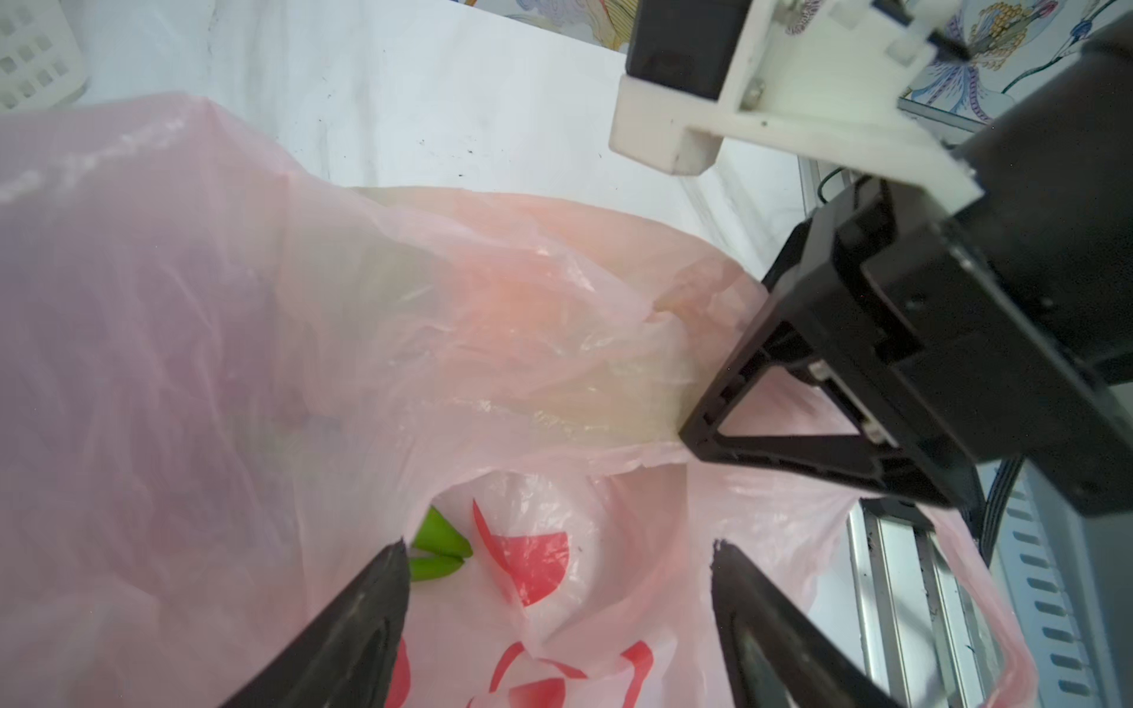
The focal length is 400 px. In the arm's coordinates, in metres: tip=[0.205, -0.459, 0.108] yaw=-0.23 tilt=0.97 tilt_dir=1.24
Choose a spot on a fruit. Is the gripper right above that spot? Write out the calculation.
Fruit: at (438, 544)
Going straight down, the gripper lands at: (532, 571)
Error right in the image ≈ -0.040 m
Error up in the image ≈ 0.010 m
Image right, in the arm's axes = (cos(yaw), sin(yaw)) = (cos(-0.23), sin(-0.23)) = (0.974, -0.228)
Image up, in the arm's axes = (-sin(yaw), cos(yaw)) = (0.228, 0.974)
Move = error right · image right + error up · image up = -0.040 · (0.974, -0.228) + 0.010 · (0.228, 0.974) = (-0.037, 0.019) m
Target = tip + move = (0.205, -0.459) + (-0.037, 0.019) = (0.168, -0.440) m
Distance to move = √((-0.037)² + 0.019²) = 0.042 m
Lined up (within 0.02 m)? 0.042 ≥ 0.02, so no
